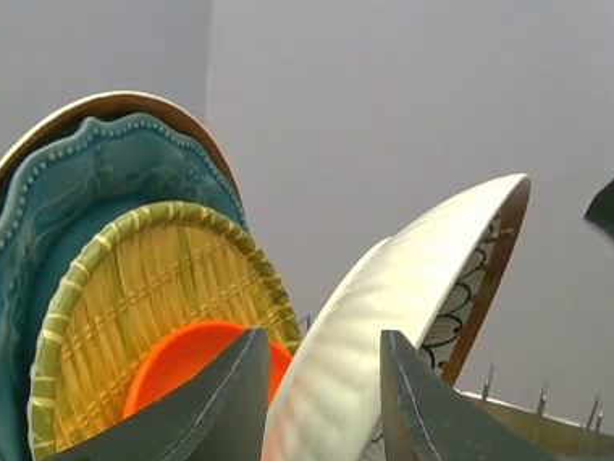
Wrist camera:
With respect to the fingertips, the woven yellow plate at (152, 300) shows up on the left side of the frame.
Going from the teal scalloped plate at (71, 235) to the woven yellow plate at (152, 300) in camera left/right, up/down and forward/back terms: 23 millimetres to the right, 27 millimetres down and 30 millimetres forward.
Against the orange plate at (181, 356), in depth from the camera, the brown-rimmed white plate at (386, 300) is closer.
The teal scalloped plate at (71, 235), compared to the brown-rimmed white plate at (386, 300), appears on the left side in the image.
In image terms, the vertical direction the orange plate at (181, 356) must move to reach the teal scalloped plate at (71, 235) is up.
To bring the orange plate at (181, 356) to the horizontal middle of the image, push it to the right.
